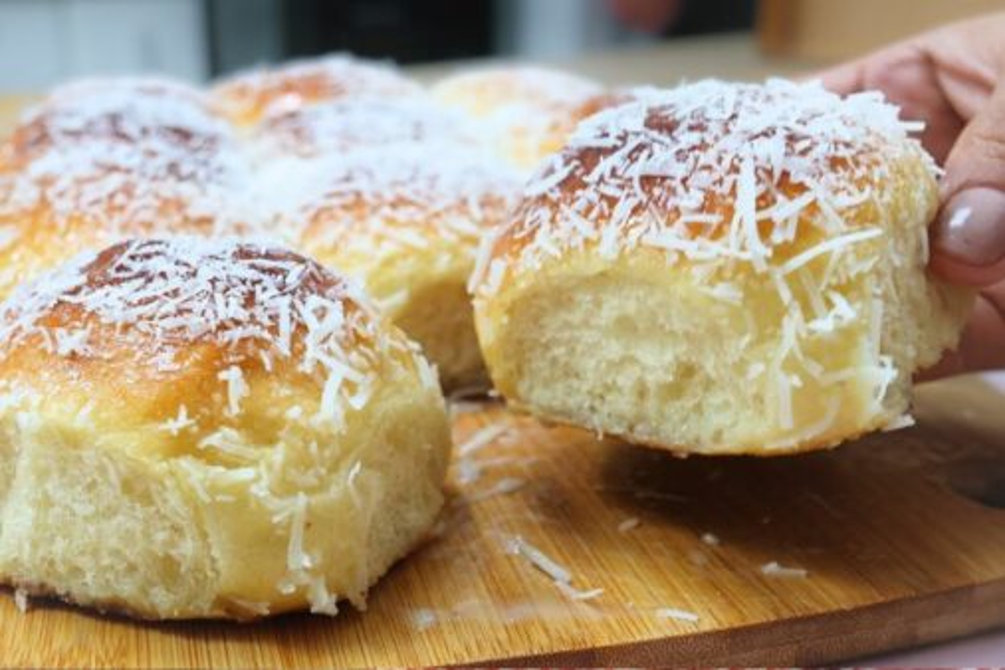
> I'd like the distance from the camera to the coconut shred on board @ (550,569). [metres] Tell me briefly.
0.343m, roughly.
> Work out how far the bread roll @ (722,274) is from the camera's viewpoint. [metres] Tell me briefly.
Looks like 0.330m.
> How far away does pixel (266,486) sit from the point where this was shot (metres)? Answer in a sentence.
I'd say 0.317m.
> what is distance of pixel (793,137) to the camera
[metres] Tell me briefly.
Estimated at 0.344m.
